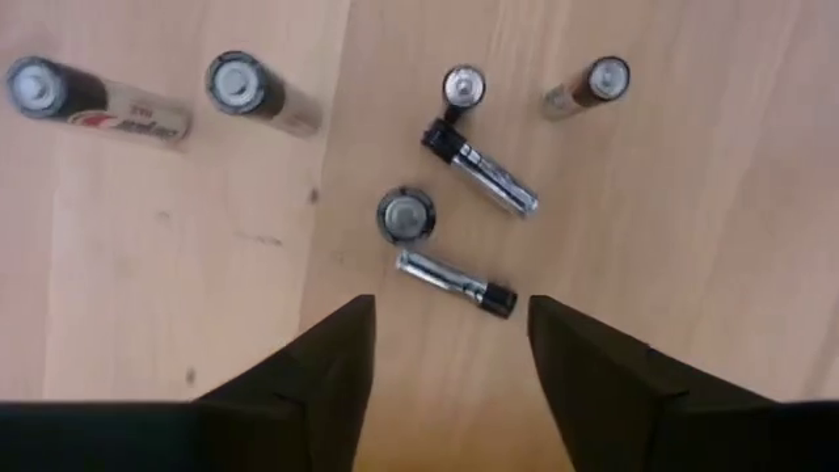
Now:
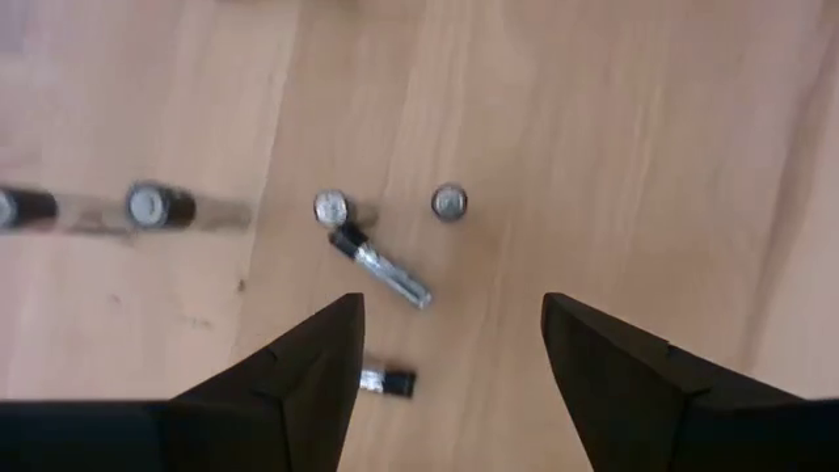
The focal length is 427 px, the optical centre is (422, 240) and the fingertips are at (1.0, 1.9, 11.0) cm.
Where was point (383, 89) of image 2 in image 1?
out of view
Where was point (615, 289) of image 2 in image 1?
[733, 192]
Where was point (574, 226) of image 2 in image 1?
[694, 122]
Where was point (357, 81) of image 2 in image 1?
out of view
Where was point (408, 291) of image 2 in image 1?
[513, 198]
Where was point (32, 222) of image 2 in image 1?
[80, 109]
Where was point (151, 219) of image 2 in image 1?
[240, 100]
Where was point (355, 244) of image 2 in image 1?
[454, 145]
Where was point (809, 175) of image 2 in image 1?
out of view
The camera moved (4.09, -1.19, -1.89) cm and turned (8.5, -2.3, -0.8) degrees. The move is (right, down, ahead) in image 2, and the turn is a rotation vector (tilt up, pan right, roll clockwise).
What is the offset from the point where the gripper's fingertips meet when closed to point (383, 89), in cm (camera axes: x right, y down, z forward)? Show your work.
Same point in image 1: out of view, so can't triangulate
Depth by eye: about 16.5 cm
Right of the camera = (x - centre x) * depth / focal length = (383 - 422) * 16.5 / 427 = -1.5 cm
Down from the camera = (y - centre y) * depth / focal length = (89 - 240) * 16.5 / 427 = -5.8 cm
Offset = (right, down, depth) - fingertips = (-1.5, -5.8, 16.5) - (1.0, 1.9, 11.0) = (-2.5, -7.7, 5.5) cm
Is that point where the fingertips would close? no
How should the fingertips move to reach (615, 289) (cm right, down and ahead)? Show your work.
Same point in image 1: (733, 192)
Lens distortion: small
Corrected for the turn = (733, 192) rotated by (-8.5, 2.3, 0.8) degrees = (759, 260)
Shift in x = 759 - 615 = 144 px
Pixels from centre = 759 - 422 = 337 px
Depth = (focal length * move right - pixels from centre * move ahead) / shift = (427 * 4.09 - 337 * (-1.89)) / 144 = (1746.43 - (-636.93)) / 144 = 2383.36 / 144 = 16.6 cm
Right of the camera = (x - centre x) * depth / focal length = (615 - 422) * 16.6 / 427 = 7.5 cm
Down from the camera = (y - centre y) * depth / focal length = (289 - 240) * 16.6 / 427 = 1.9 cm
Offset = (right, down, depth) - fingertips = (7.5, 1.9, 16.6) - (1.0, 1.9, 11.0) = (6.5, 0.0, 5.6) cm
Is that point where the fingertips would close? no
